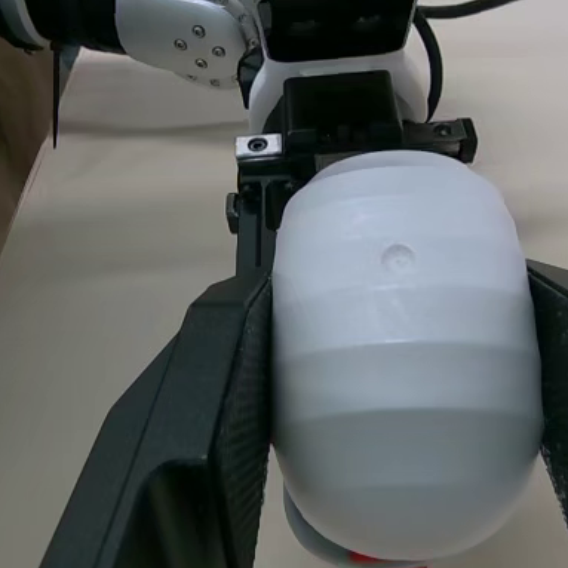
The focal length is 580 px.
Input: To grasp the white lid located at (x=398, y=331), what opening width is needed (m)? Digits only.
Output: 0.038
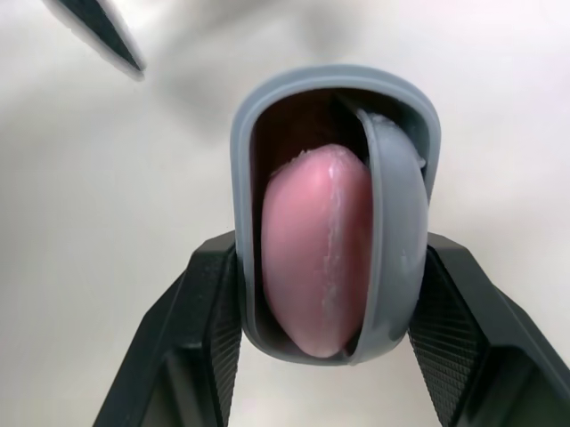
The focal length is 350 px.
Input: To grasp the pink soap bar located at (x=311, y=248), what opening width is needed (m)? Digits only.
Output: 0.020
